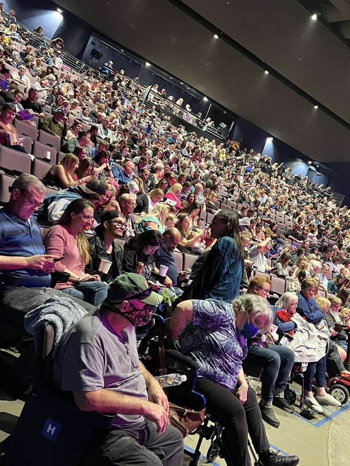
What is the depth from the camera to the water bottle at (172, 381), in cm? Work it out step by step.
Edges: (158, 382), (186, 377)
Actual span across the line of sight ≈ 14.9 cm
Span in the image = √((186 - 158)² + (382 - 377)²) = 28 px
Focal length ≈ 430 px
Distance = focal length × actual span / span in the image = 430 × 14.9 / 28 = 228.8 cm
